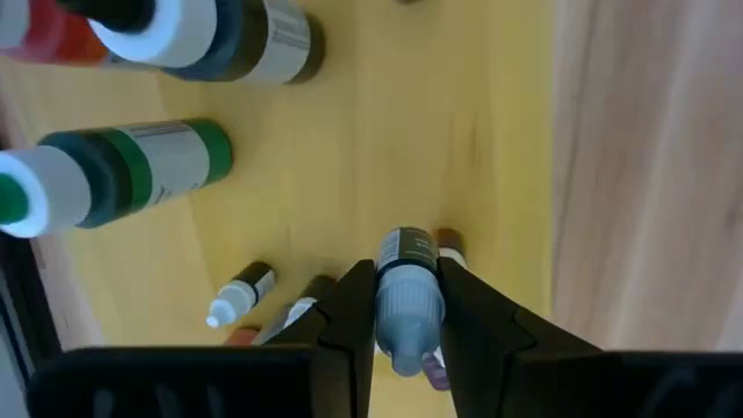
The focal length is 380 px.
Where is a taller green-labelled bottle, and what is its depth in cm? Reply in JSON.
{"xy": [96, 173], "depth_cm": 12.6}
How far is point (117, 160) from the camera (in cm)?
13.3
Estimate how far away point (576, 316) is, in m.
0.187
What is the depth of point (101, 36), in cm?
9.3
